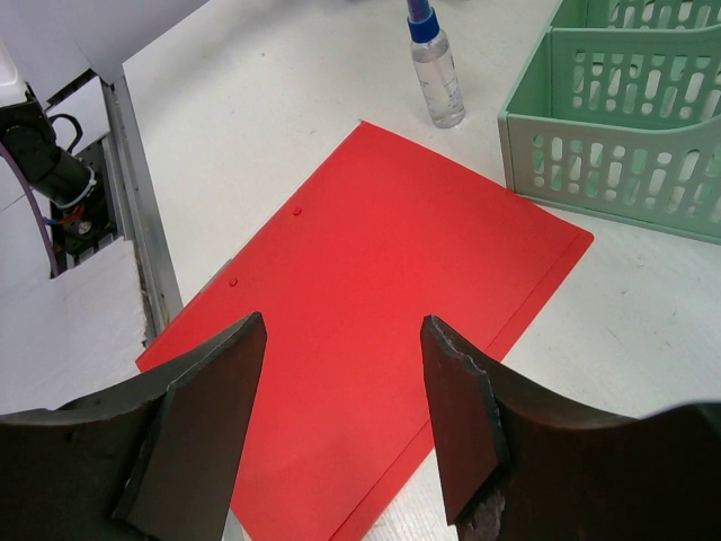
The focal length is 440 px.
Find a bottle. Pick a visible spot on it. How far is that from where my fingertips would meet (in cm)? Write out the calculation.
Where the fingertips would meet: at (342, 326), depth ≈ 14.9 cm
Bottle: at (432, 55), depth ≈ 35.2 cm
Forward = object depth - fingertip depth = 35.2 - 14.9 = 20.3 cm
Right of the fingertips ≈ 6.3 cm
Down from the fingertips ≈ -19.4 cm
Straight-line distance = sqrt(forward^2 + right^2 + down^2) = sqrt(20.3^2 + 6.3^2 + (-19.4)^2) = 28.8 cm
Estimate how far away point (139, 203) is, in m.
0.55
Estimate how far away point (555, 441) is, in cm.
5.1
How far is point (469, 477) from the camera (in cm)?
8.9
